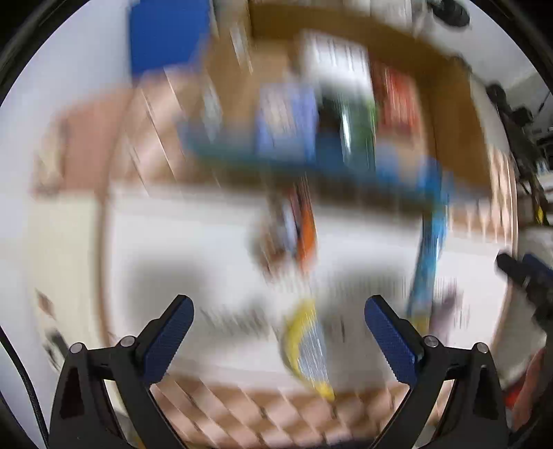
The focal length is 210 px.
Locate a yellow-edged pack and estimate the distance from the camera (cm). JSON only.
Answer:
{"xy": [308, 349], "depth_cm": 23.9}

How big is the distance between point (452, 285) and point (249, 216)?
327mm

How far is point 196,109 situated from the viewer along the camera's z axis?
0.240 m

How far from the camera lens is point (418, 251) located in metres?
0.246

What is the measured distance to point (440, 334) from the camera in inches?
9.58

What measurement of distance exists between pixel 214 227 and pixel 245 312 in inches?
4.17

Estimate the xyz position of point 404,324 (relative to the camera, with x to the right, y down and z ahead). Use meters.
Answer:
(0.049, 0.035, 0.067)

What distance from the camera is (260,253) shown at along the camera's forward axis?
0.787 feet

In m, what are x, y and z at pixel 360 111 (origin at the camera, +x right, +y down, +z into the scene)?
(0.094, -0.139, 0.199)

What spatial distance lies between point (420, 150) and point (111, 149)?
467mm

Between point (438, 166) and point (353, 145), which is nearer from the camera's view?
point (353, 145)

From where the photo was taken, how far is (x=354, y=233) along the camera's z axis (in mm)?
244

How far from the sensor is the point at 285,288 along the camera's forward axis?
0.240 metres

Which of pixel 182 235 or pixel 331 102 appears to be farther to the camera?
pixel 182 235

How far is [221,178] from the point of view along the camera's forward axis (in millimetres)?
240

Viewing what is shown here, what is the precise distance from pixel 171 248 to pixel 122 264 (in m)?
0.087

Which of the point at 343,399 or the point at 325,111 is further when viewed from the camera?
the point at 343,399

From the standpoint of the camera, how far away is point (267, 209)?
0.241 metres
